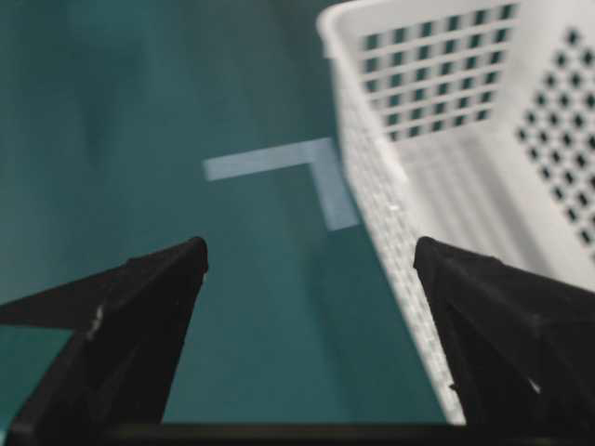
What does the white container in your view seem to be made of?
Plastic
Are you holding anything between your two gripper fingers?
No, nothing is held
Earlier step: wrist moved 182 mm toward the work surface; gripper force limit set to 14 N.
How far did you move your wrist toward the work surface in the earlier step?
182 mm
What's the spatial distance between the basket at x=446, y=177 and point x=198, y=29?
9.1 inches
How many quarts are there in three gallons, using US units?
There are 12 quarts in three US gallons.
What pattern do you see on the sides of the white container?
Rows of small holes
